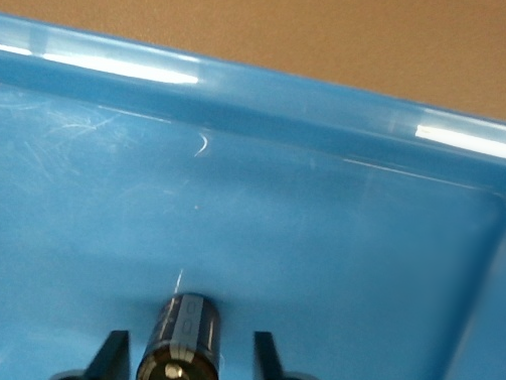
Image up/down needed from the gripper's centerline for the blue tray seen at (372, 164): up
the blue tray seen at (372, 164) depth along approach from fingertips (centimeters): 0.7
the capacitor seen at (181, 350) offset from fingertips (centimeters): 0.1 left, 1.9 up, 2.7 back
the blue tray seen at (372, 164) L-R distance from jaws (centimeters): 7.7 right
